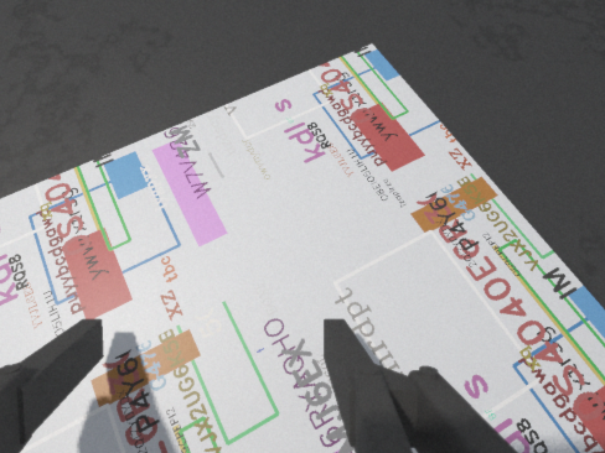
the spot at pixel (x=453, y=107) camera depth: 22.0 cm
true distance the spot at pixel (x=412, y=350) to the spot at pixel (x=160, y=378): 10.0 cm
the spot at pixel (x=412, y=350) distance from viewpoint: 17.0 cm
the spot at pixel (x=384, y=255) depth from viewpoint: 18.5 cm
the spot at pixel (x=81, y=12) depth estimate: 22.4 cm
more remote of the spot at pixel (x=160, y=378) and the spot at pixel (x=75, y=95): the spot at pixel (x=75, y=95)
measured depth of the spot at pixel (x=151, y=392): 15.4 cm
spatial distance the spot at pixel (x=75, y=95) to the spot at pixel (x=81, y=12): 6.4 cm
